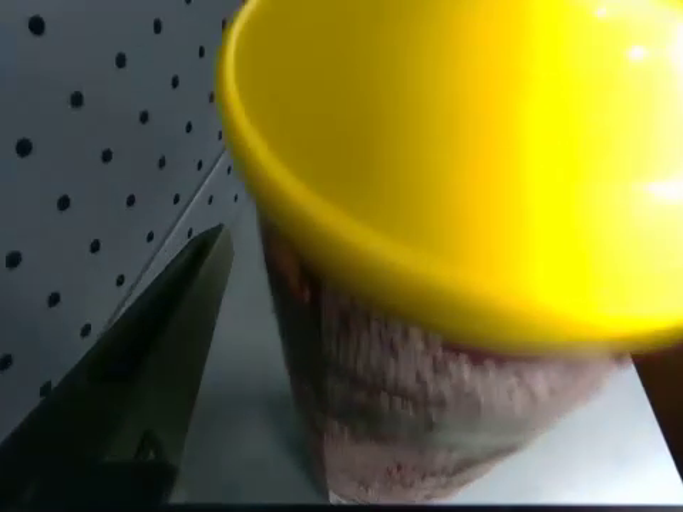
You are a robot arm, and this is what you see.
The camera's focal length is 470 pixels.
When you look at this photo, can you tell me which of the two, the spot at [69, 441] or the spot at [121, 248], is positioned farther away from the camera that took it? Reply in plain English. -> I think the spot at [121, 248].
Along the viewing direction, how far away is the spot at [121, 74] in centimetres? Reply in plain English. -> Roughly 20.2 centimetres.
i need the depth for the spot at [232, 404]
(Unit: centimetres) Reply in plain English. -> I'd estimate 23.9 centimetres.
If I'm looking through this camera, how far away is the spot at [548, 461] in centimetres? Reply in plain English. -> Maybe 21.8 centimetres.
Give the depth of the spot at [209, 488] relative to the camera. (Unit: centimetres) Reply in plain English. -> 21.8 centimetres.
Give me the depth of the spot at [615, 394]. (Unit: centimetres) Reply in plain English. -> It's roughly 23.6 centimetres from the lens.
